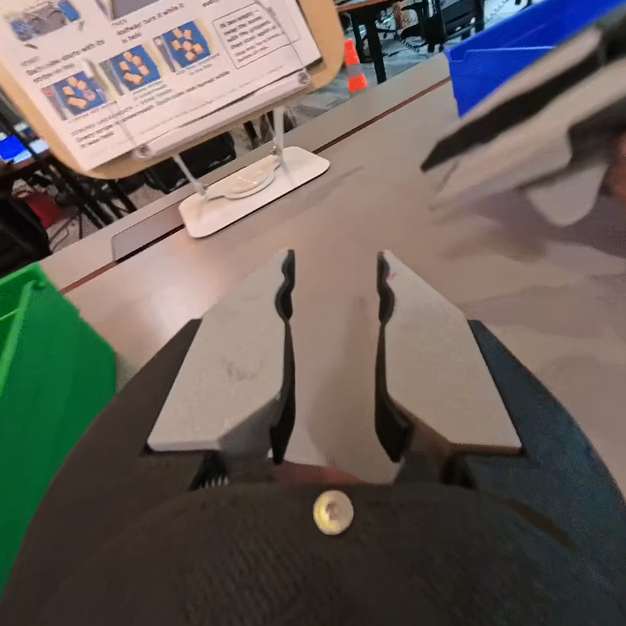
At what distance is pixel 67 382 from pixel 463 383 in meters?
0.258

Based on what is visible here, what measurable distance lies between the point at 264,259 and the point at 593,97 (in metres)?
0.300

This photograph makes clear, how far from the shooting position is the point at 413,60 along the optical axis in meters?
3.427

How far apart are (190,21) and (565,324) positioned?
43.3 centimetres

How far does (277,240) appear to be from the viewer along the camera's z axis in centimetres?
38.3

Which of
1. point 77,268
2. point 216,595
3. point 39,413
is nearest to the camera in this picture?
point 216,595

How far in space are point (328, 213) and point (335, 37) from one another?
207mm

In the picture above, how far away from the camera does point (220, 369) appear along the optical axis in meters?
0.082

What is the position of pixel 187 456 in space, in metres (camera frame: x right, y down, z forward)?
(-0.023, 0.026, 0.066)

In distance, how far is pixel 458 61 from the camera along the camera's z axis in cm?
32.1

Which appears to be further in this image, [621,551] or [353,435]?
[353,435]

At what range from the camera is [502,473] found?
59 mm

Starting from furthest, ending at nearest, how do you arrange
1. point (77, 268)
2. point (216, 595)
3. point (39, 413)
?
point (77, 268) > point (39, 413) > point (216, 595)

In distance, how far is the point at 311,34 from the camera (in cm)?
34.6

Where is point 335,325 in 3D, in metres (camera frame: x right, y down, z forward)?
(0.019, 0.008, 0.267)

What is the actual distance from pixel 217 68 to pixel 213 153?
1737 mm

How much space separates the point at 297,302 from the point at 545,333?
19.0 centimetres

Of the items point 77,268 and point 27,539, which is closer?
point 27,539

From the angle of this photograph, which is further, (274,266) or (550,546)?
(274,266)

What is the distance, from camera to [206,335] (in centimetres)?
9.1

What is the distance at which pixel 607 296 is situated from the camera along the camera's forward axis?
200 millimetres

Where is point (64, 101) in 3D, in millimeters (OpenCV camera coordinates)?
(-237, -205, 316)

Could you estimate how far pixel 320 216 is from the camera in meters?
0.384
